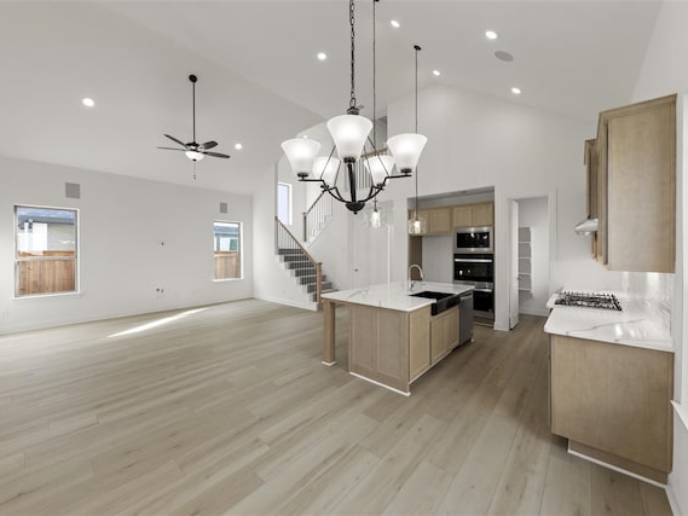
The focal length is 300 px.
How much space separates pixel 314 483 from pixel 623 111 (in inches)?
117

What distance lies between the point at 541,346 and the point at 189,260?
779 centimetres

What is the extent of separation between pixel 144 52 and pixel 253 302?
575cm

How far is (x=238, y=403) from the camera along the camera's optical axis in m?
2.89

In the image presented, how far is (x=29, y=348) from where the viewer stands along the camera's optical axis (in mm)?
4610

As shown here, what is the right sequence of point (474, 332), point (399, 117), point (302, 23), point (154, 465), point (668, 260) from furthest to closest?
point (399, 117)
point (474, 332)
point (302, 23)
point (154, 465)
point (668, 260)

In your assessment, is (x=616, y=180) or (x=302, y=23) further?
(x=302, y=23)

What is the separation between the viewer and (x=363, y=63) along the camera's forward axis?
4.85 metres

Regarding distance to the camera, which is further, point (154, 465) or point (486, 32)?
point (486, 32)

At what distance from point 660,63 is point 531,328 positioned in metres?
4.26

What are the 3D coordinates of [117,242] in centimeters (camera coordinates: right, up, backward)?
(-492, 35, -665)

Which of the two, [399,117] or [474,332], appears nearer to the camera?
[474,332]

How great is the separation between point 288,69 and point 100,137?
3721mm

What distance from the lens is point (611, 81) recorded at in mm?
3030

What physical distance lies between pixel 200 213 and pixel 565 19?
7.94 m

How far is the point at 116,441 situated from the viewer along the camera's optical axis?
7.73ft

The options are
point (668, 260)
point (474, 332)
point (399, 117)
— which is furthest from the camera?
point (399, 117)

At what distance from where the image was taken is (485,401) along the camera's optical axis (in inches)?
111

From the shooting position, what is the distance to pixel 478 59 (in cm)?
351

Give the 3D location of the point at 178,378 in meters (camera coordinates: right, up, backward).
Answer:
(-1.89, -1.38, -3.47)

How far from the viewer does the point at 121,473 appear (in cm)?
202

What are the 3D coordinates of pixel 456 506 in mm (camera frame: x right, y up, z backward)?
(636, -1404, -1678)

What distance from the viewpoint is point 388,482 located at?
1.87 meters
